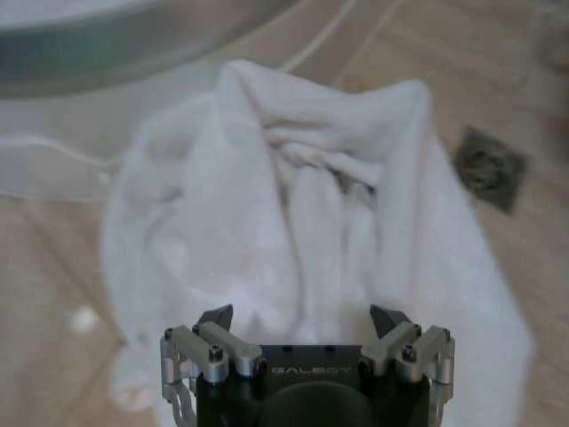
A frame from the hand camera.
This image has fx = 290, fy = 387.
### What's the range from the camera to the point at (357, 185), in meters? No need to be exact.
Close to 0.33 m.

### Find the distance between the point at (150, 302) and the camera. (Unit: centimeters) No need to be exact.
Approximately 31 cm.

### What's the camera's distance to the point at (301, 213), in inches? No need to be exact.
13 in.

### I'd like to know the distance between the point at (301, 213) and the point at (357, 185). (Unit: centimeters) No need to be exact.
About 7 cm.

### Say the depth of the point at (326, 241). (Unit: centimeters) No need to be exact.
Looks like 31 cm.

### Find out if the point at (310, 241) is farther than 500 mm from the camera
Nope

